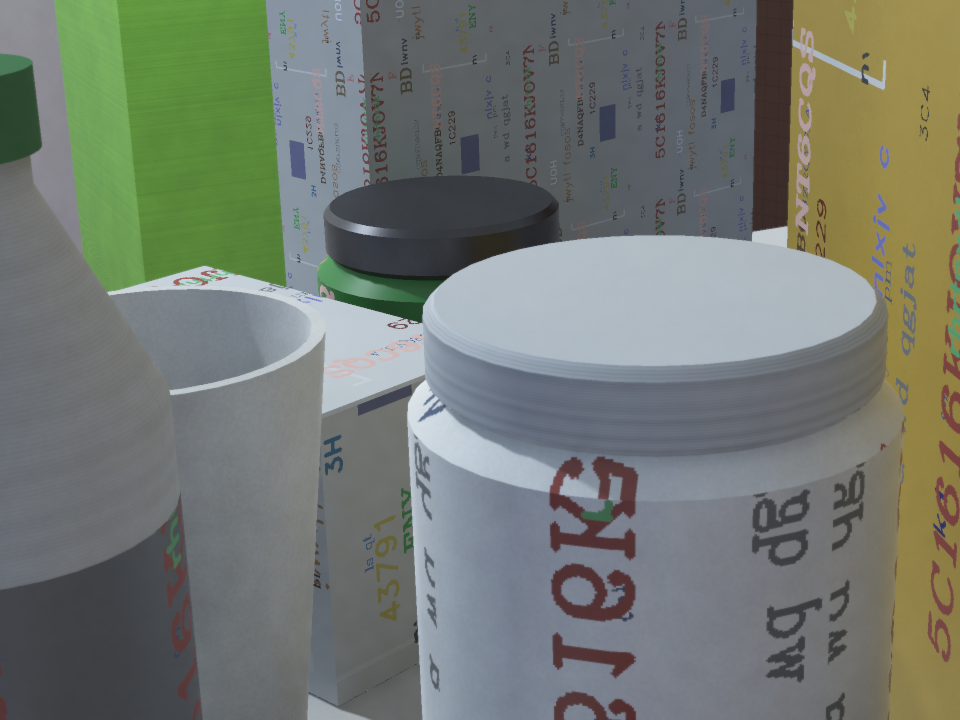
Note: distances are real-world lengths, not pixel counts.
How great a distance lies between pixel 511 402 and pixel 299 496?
11.2cm

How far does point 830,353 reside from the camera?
26.9 centimetres

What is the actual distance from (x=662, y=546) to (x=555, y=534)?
17 millimetres

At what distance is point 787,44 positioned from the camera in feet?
11.000

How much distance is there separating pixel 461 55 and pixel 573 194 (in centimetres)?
7.9

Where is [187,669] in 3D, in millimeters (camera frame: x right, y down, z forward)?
(-50, 52, 293)

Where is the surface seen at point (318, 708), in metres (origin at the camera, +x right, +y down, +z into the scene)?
(-0.041, 0.088, 0.435)

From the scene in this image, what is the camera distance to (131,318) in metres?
0.409

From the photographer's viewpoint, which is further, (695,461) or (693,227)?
(693,227)

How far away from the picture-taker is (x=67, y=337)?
0.264 metres

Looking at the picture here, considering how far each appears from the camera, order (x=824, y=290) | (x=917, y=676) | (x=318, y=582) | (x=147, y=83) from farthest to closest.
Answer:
(x=147, y=83), (x=318, y=582), (x=917, y=676), (x=824, y=290)

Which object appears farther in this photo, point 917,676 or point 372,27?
point 372,27

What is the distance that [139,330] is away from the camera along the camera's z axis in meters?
0.410

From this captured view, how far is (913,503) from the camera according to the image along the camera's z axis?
1.254ft

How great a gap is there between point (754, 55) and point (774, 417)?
0.455 m

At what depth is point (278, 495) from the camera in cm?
36.4

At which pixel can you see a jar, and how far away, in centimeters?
(655,486), 26.5 centimeters

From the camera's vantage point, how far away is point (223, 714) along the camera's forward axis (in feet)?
1.230
